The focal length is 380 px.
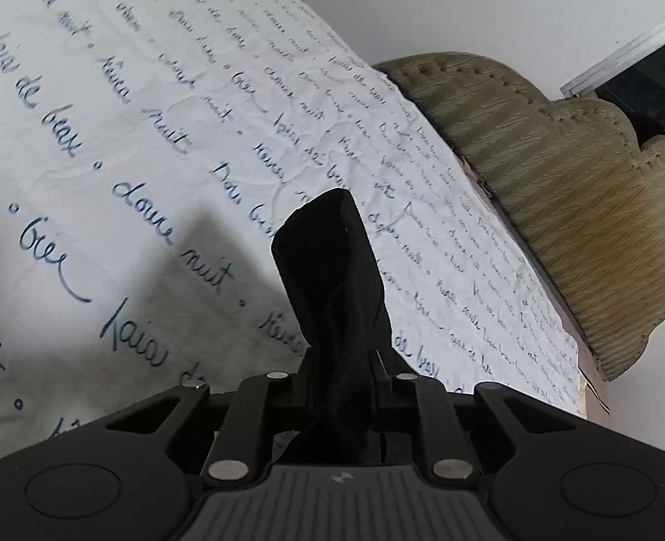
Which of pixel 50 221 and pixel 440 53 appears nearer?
pixel 50 221

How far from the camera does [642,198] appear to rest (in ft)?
3.373

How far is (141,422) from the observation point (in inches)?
3.20

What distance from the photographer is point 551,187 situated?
1093mm

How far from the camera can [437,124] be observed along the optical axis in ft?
3.366

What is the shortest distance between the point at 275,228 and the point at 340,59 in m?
0.397

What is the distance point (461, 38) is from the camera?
2.858 feet

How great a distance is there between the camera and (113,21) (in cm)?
22.5

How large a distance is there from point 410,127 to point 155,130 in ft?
1.604

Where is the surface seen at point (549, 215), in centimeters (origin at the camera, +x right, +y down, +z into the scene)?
(75.0, -19.0, 116.9)

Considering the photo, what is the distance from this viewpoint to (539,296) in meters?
0.826

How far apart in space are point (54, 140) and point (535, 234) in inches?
54.70

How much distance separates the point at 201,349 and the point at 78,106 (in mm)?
170

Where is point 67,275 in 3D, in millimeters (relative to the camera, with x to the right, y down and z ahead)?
(-128, 3, 153)

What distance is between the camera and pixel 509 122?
3.209ft

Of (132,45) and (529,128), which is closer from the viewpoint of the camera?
(132,45)

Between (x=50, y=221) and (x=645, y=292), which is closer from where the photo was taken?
(x=50, y=221)

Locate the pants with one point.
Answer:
[329, 273]
